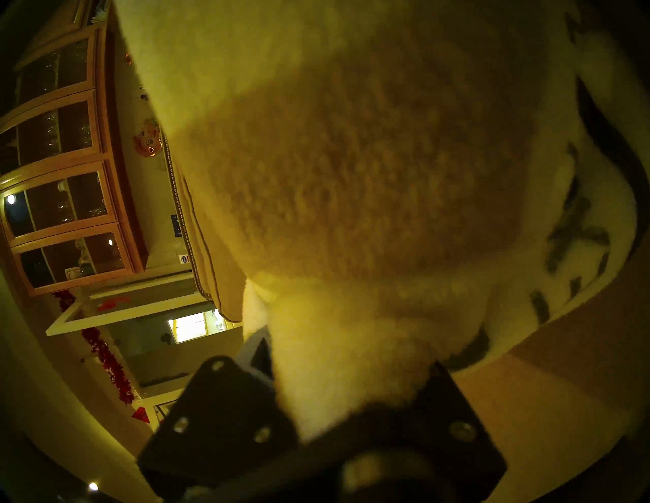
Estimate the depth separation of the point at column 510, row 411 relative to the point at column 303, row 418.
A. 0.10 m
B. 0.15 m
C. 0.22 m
A
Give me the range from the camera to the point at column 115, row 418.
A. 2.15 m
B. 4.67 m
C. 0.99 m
A
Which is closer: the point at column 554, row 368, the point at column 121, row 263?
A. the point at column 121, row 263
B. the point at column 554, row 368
B
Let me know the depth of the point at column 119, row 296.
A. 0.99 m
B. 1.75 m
B
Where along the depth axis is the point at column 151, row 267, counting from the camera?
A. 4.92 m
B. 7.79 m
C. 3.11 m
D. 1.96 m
D
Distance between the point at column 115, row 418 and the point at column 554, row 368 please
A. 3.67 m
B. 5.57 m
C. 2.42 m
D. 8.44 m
A
